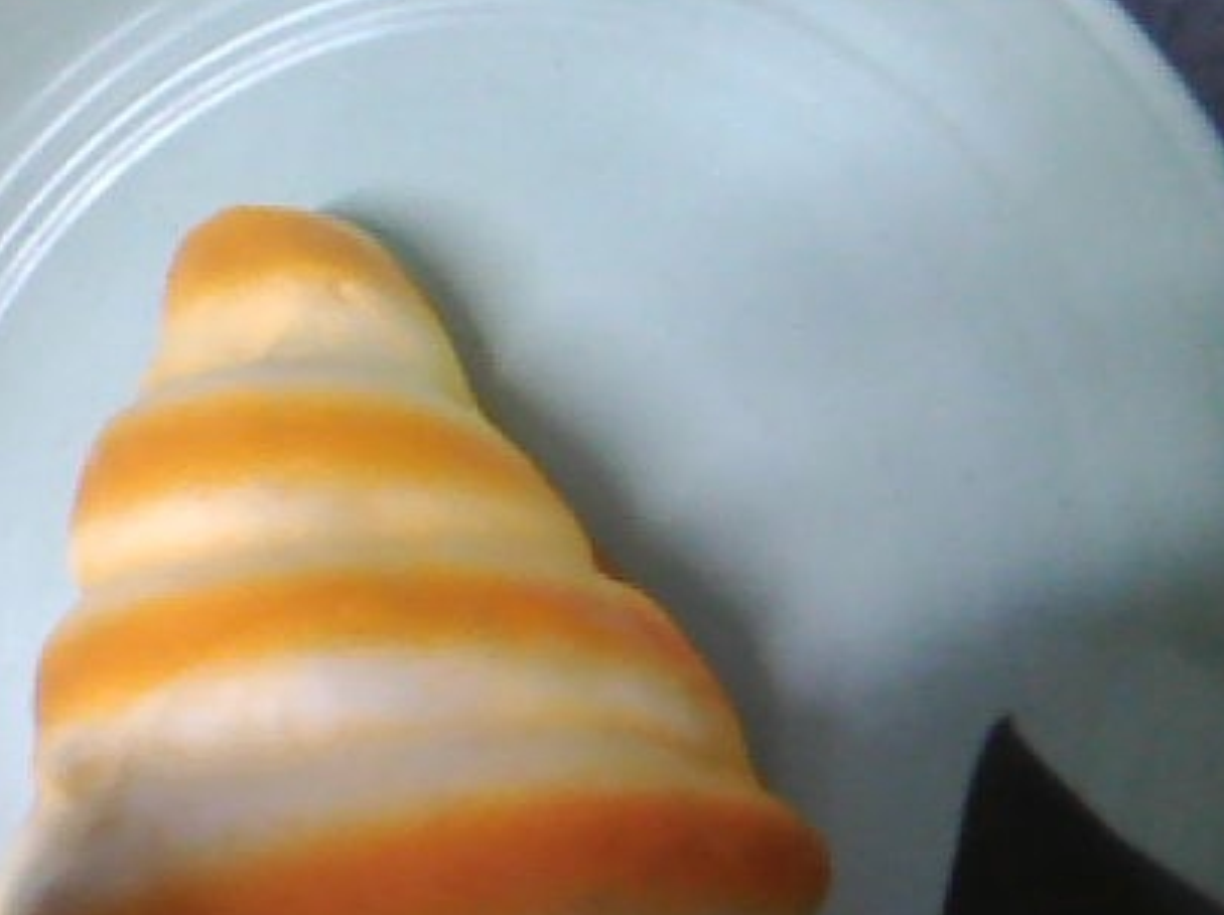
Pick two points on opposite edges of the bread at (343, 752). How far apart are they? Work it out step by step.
Real size ≈ 6.9 cm
Endpoints: (38, 716), (785, 804)
Size in the image = √((785 − 38)² + (804 − 716)²) = 752 px
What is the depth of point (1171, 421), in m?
0.14
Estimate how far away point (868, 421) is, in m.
0.16
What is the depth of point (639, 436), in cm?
17.2
